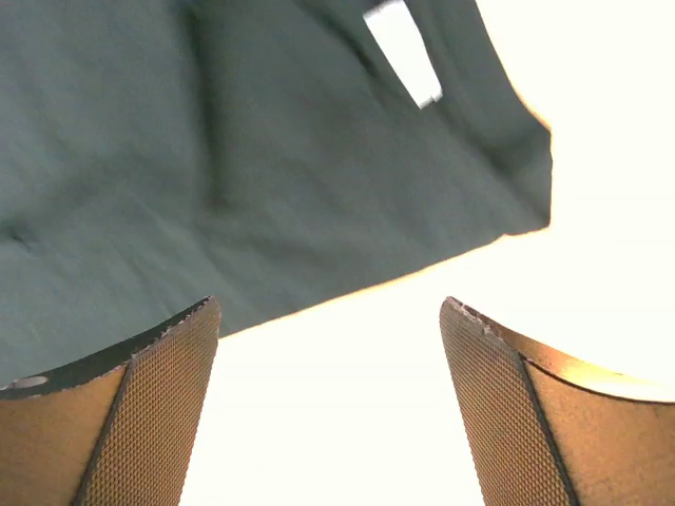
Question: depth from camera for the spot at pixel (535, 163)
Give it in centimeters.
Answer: 21.7

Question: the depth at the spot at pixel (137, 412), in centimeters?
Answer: 8.5

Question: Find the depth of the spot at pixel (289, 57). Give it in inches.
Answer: 8.0

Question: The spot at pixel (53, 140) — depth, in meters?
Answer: 0.231

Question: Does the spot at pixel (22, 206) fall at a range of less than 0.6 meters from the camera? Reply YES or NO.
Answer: YES

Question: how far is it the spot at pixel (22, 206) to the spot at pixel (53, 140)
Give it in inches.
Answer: 2.0

